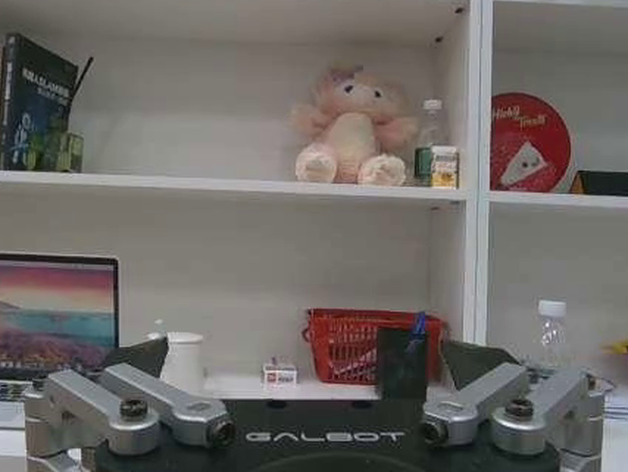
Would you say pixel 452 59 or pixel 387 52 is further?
pixel 387 52

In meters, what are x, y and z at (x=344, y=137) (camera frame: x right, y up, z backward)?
(0.056, 0.184, -1.075)

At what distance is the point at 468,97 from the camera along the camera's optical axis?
3.239ft

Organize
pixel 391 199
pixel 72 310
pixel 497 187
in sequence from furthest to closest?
pixel 497 187 > pixel 391 199 > pixel 72 310

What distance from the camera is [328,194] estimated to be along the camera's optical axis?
960mm

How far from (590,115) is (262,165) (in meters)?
0.699

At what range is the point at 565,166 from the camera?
3.793 feet

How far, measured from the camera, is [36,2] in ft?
3.326

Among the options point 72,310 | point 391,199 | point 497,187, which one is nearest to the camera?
point 72,310

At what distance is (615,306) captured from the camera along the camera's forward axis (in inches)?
48.40

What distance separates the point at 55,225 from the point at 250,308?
0.444 meters

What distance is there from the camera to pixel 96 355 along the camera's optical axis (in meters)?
0.871

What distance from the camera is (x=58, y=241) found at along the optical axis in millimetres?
1167

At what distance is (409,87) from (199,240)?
1.788 feet

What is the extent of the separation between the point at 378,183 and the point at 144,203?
499 mm

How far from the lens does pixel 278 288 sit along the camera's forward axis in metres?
1.191

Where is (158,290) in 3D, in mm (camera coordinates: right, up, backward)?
(-324, -113, -1177)

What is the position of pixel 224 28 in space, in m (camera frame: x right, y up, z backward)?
(-0.179, 0.413, -1.122)

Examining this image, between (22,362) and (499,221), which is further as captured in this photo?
(499,221)

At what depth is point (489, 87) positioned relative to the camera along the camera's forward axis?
38.69 inches

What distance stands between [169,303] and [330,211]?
1.256 ft

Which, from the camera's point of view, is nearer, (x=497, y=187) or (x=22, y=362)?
(x=22, y=362)

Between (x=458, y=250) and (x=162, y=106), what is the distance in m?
0.664
